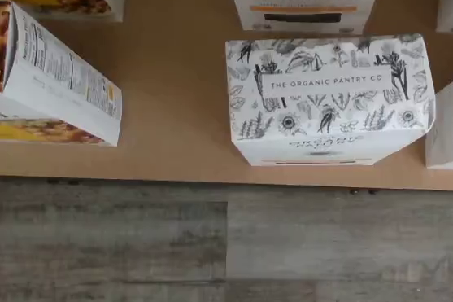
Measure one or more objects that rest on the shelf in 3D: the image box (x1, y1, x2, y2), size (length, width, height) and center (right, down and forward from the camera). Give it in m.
1. white patterned cardboard box: [226, 35, 435, 166]; [0.122, 0.064, 0.195]; [0.072, -0.024, 0.379] m

